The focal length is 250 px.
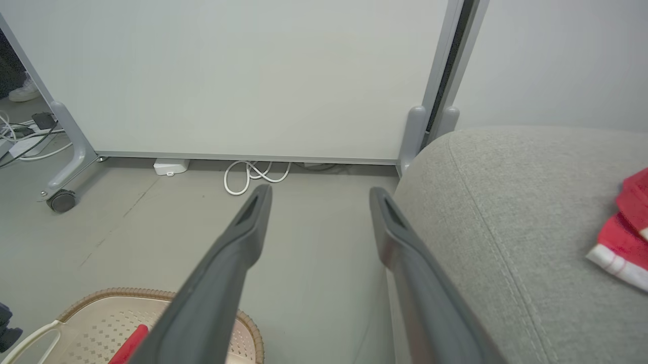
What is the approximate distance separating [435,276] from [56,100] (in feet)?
3.142

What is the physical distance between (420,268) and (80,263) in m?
0.756

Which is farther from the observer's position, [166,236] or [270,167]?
[270,167]

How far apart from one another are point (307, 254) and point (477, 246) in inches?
16.18

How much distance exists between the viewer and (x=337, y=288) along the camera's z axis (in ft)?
1.643

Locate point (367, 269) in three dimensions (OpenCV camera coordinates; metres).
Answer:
(0.099, 0.192, 0.533)

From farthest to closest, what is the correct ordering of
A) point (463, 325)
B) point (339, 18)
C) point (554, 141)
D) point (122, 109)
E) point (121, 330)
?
1. point (122, 109)
2. point (339, 18)
3. point (121, 330)
4. point (554, 141)
5. point (463, 325)

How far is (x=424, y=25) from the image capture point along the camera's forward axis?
0.477 meters

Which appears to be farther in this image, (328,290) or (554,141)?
(328,290)

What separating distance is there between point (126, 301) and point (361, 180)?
0.596 meters

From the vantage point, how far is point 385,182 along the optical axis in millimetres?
741

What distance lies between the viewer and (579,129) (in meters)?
0.302

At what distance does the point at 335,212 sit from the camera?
0.653 metres

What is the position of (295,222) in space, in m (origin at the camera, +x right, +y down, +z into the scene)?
(-0.066, 0.108, 0.627)

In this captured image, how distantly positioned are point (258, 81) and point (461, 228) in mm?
520

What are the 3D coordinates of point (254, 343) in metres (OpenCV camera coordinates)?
(-0.081, 0.197, 0.294)

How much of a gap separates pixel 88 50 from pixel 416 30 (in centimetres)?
72.4

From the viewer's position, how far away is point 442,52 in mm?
508

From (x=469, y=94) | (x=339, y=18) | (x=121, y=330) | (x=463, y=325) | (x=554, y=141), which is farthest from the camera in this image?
(x=469, y=94)

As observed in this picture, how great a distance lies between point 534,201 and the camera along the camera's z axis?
20.1 cm

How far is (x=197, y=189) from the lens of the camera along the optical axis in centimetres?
71.8

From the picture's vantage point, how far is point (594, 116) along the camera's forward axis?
564 millimetres

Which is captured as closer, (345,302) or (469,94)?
(345,302)
